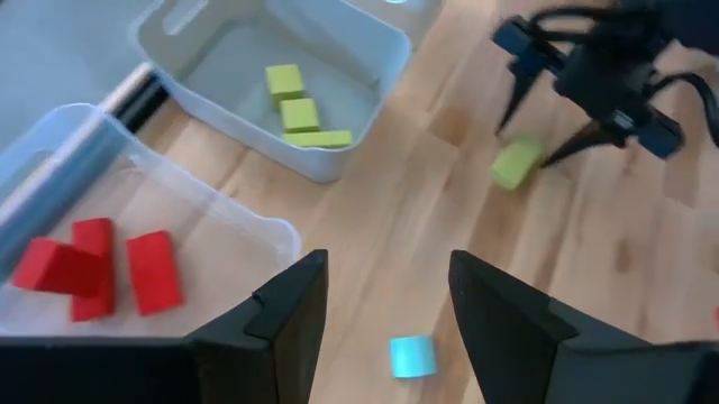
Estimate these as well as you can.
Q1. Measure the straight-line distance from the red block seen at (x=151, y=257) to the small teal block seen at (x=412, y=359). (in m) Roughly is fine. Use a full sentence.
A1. Between the red block seen at (x=151, y=257) and the small teal block seen at (x=412, y=359), the distance is 0.22 meters.

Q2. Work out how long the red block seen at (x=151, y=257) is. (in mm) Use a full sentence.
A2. Measured along its longest side, the red block seen at (x=151, y=257) is about 60 millimeters.

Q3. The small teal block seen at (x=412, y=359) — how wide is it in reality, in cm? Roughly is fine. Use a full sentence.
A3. A grasp on the small teal block seen at (x=412, y=359) requires a jaw opening of about 3 centimeters.

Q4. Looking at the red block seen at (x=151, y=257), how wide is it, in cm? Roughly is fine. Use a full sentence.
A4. Measured across, the red block seen at (x=151, y=257) comes to 3 centimeters.

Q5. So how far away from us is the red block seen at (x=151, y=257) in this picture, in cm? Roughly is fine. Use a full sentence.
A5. The estimated depth of the red block seen at (x=151, y=257) from the camera is 28 centimeters.

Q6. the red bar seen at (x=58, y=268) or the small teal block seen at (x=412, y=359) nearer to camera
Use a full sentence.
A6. Comparing the red bar seen at (x=58, y=268) with the small teal block seen at (x=412, y=359), the nearer to the camera is the red bar.

